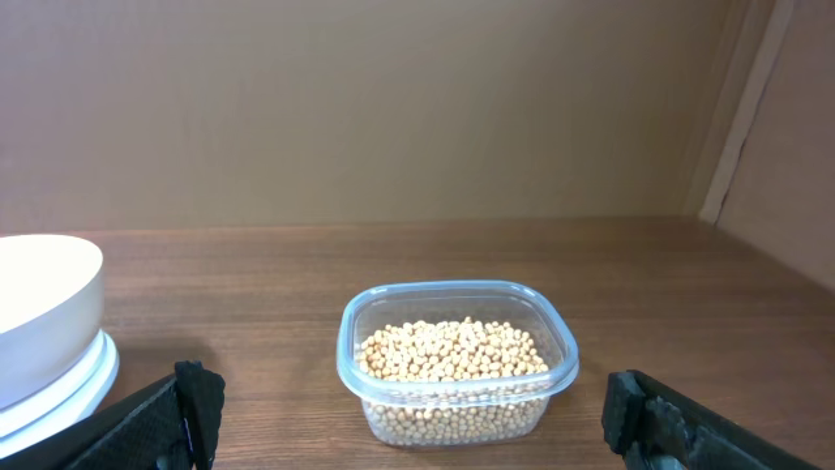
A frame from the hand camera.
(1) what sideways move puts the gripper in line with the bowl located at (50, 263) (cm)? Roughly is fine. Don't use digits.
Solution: Thirty-one centimetres to the left.
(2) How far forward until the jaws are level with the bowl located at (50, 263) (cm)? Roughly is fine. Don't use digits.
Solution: Twenty-four centimetres.
